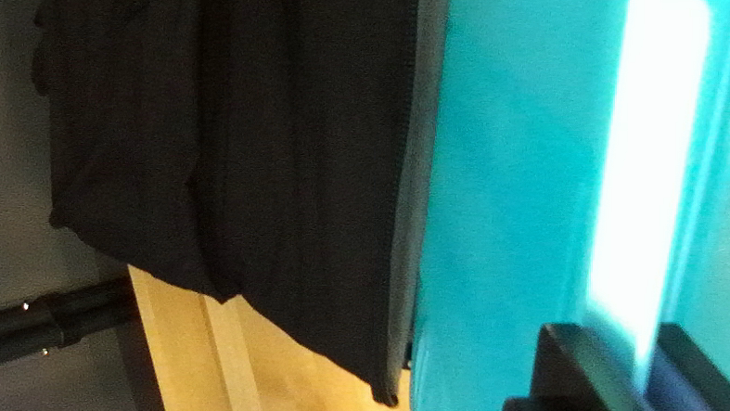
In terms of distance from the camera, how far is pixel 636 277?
14.4 cm

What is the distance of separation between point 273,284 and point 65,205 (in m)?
0.174

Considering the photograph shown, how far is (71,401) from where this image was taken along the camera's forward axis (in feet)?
2.756

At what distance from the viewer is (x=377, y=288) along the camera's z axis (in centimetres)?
45.5

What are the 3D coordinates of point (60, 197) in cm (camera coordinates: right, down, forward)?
(-19.4, -0.6, 61.2)

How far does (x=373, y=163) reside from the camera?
451 mm

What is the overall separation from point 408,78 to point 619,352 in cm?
29.0

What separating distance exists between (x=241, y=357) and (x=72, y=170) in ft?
0.541

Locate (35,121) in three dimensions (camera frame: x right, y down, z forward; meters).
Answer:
(-0.301, -0.079, 0.882)

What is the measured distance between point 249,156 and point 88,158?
5.07 inches

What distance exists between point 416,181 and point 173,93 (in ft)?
0.542

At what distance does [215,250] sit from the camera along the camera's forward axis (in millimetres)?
543

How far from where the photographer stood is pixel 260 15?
0.497 meters

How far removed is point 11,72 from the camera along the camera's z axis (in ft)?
2.858

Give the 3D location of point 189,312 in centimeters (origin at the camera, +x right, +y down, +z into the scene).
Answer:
(-12.0, 7.3, 66.5)

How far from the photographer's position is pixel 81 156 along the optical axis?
59.2 cm

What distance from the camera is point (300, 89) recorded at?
0.482m
